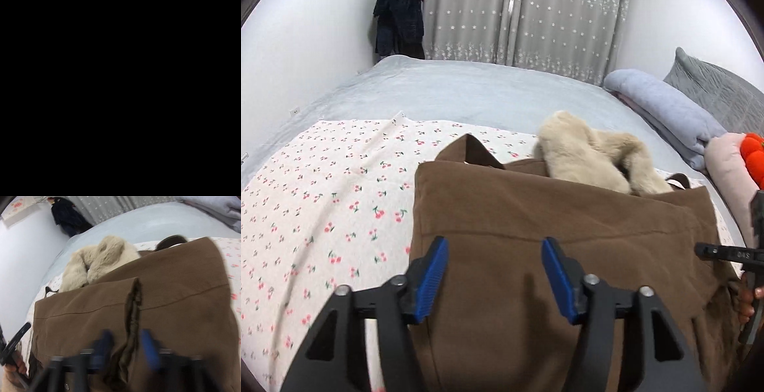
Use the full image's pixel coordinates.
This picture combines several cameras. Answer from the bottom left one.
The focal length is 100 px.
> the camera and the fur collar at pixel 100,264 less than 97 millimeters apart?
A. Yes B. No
B.
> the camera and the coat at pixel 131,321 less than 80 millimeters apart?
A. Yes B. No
B.
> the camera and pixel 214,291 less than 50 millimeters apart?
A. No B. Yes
A.
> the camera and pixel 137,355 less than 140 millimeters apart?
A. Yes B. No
A.
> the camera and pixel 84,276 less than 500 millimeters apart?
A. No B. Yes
B.
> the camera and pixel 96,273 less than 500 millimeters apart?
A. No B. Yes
B.
